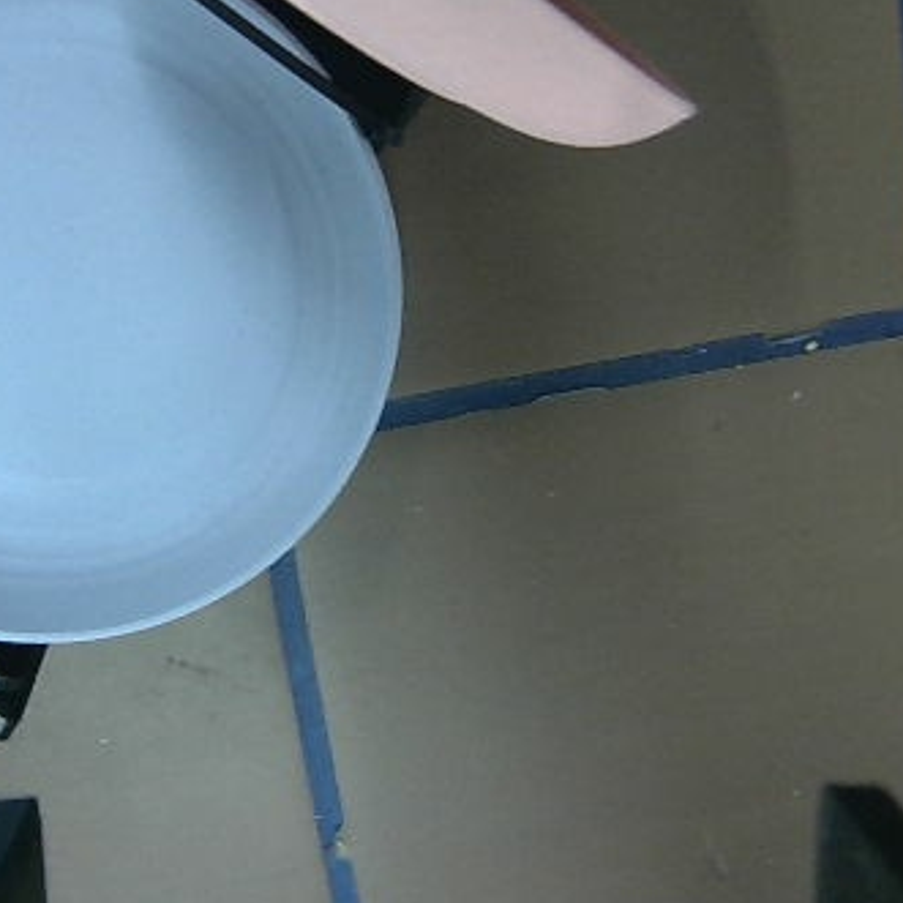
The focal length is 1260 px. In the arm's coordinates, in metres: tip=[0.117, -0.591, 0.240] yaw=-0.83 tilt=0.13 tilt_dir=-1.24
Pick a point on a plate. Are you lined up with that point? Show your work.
Plate: at (36, 268)
Spot straight below the gripper: (274, 437)
Offset right in the image ≈ -0.070 m
Offset up in the image ≈ 0.052 m
Image right, in the arm's axes = (cos(yaw), sin(yaw)) = (cos(-0.83), sin(-0.83)) = (0.675, -0.738)
Image up, in the arm's axes = (-sin(yaw), cos(yaw)) = (0.738, 0.675)
Move = offset right × image right + offset up × image up = -0.070 × (0.675, -0.738) + 0.052 × (0.738, 0.675) = (-0.009, 0.087) m
Target = tip + move = (0.117, -0.591) + (-0.009, 0.087) = (0.108, -0.504) m
Length of the move = √((-0.009)² + 0.087²) = 0.087 m
Lined up (within 0.02 m)? 0.087 ≥ 0.02, so no
